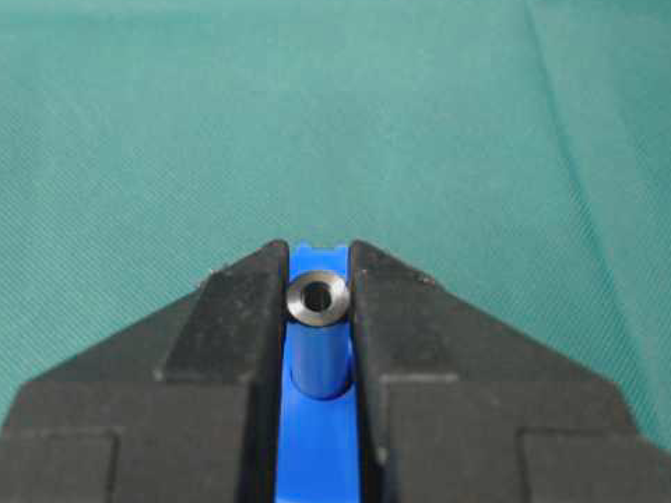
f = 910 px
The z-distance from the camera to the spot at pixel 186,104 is 28.4 cm.
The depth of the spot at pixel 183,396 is 9.2 cm.
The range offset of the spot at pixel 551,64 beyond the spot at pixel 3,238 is 4.7 cm.
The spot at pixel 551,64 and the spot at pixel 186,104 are 12.0 cm apart.
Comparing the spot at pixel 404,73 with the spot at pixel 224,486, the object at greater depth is the spot at pixel 404,73.
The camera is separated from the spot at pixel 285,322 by 14.6 cm.
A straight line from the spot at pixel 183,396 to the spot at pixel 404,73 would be 21.9 cm long.
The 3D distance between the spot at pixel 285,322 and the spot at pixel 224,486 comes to 6.4 cm.
